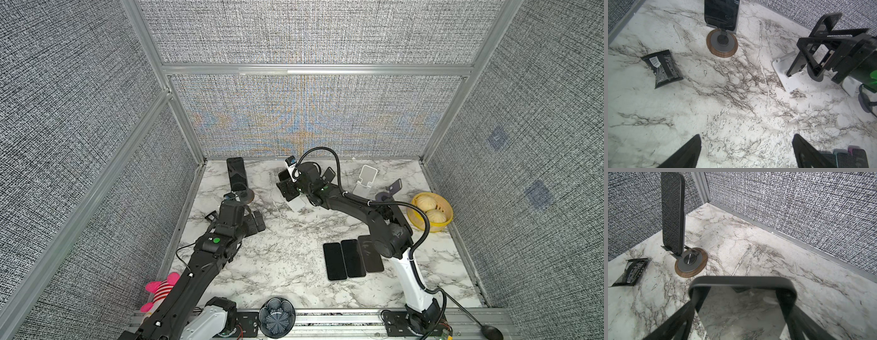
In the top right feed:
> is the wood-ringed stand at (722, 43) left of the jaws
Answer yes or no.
yes
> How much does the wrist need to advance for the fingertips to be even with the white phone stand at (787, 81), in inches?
8.9 in
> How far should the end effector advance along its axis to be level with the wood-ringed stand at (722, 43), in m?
0.239 m
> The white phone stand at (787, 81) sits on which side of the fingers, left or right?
right
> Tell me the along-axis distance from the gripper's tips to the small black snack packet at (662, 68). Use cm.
14.1 cm
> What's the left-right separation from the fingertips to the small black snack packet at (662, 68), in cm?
18.2 cm to the left
